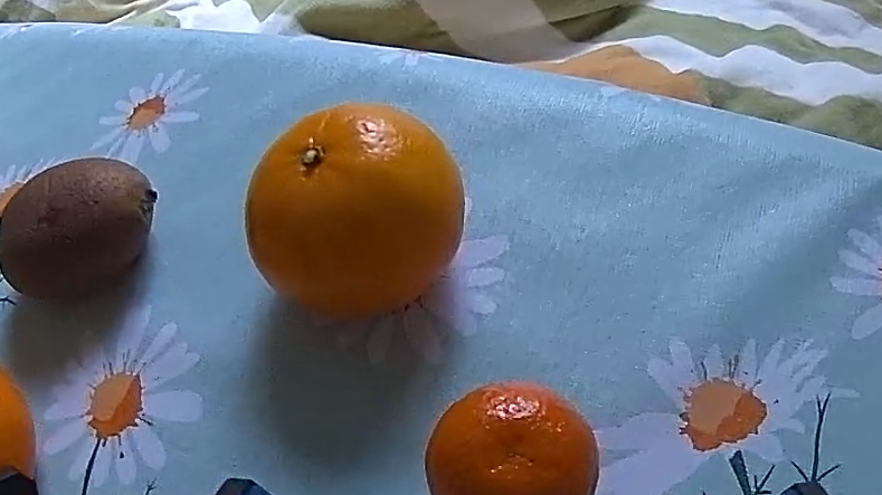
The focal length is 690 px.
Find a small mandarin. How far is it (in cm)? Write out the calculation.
Location: (512, 464)
Opposite edges: (425, 464), (598, 464)
Apparent size = 598 - 425 = 173 px
True size ≈ 3.7 cm
Distance from the camera = focal length · true size / apparent size = 690 · 3.7 / 173 = 14.8 cm
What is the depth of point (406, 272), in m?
0.17
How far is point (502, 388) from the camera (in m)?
0.15
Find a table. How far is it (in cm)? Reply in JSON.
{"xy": [797, 238], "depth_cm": 19.4}
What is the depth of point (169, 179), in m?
0.23
